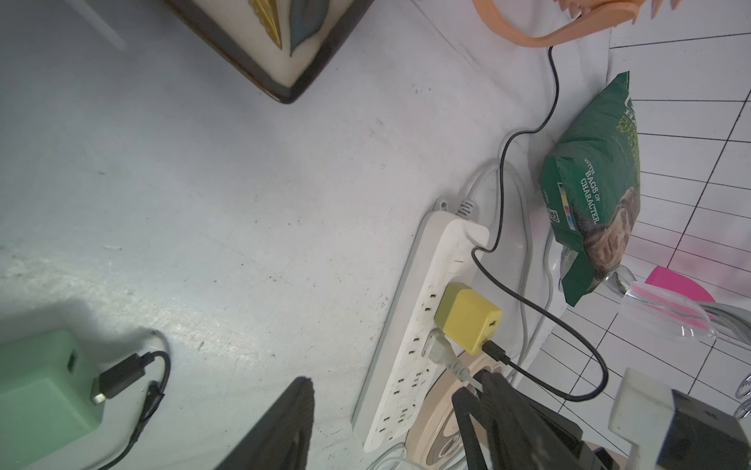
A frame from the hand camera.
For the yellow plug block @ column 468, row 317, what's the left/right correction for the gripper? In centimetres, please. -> 7.4 cm right
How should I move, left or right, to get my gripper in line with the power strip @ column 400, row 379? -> right
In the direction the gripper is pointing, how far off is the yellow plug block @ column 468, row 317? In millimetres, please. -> 113 mm
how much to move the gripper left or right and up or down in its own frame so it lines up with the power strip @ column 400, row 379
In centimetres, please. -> 1.7 cm right / 15.1 cm down
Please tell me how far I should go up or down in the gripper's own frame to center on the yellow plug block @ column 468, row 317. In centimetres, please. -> 7.7 cm down
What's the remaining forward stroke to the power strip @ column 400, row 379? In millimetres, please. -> 112 mm
